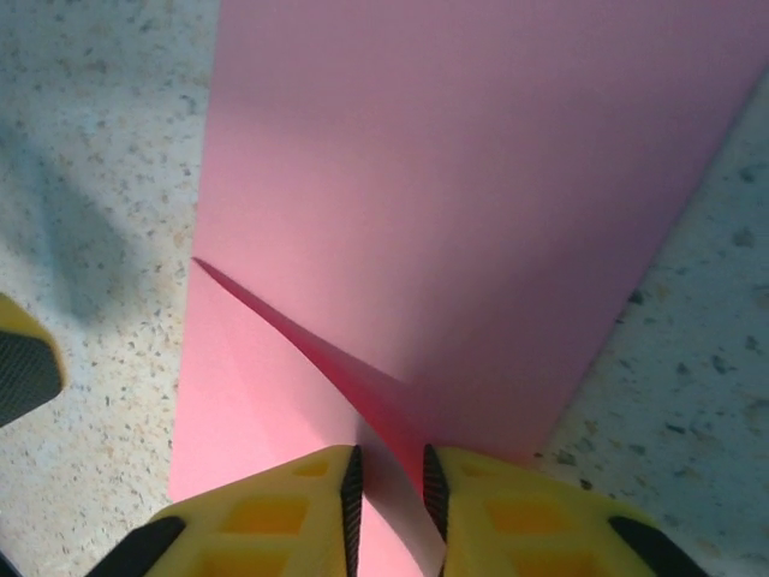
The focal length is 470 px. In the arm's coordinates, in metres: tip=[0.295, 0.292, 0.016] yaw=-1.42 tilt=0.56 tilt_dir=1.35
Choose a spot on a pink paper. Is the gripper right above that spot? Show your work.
Pink paper: at (445, 185)
Going straight down, the gripper lands at: (412, 447)
Offset right in the picture ≈ 0.007 m
Offset up in the picture ≈ 0.054 m
Picture right, in the arm's axes = (cos(yaw), sin(yaw)) = (cos(-1.42), sin(-1.42)) = (0.150, -0.989)
Picture up, in the arm's axes = (-sin(yaw), cos(yaw)) = (0.989, 0.150)
Move = offset right × picture right + offset up × picture up = 0.007 × (0.150, -0.989) + 0.054 × (0.989, 0.150) = (0.054, 0.001) m
New position = tip + move = (0.295, 0.292) + (0.054, 0.001) = (0.349, 0.293) m
Distance to move = √(0.054² + 0.001²) = 0.054 m
Lined up (within 0.02 m)? 0.054 ≥ 0.02, so no
